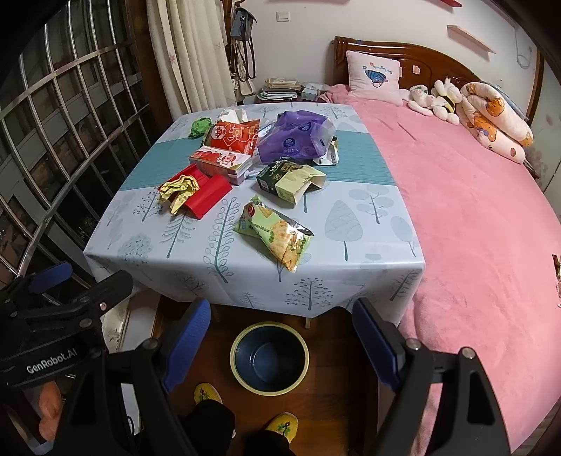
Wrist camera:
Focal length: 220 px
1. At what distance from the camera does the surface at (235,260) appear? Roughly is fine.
about 29 centimetres
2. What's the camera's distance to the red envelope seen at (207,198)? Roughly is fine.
about 35 centimetres
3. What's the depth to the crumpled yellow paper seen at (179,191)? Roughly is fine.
about 34 centimetres
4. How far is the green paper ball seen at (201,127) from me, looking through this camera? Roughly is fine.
about 51 centimetres
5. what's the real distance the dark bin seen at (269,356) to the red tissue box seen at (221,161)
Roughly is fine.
about 74 centimetres
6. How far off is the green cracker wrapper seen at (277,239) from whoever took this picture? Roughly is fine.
about 28 centimetres
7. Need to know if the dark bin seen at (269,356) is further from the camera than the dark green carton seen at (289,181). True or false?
true
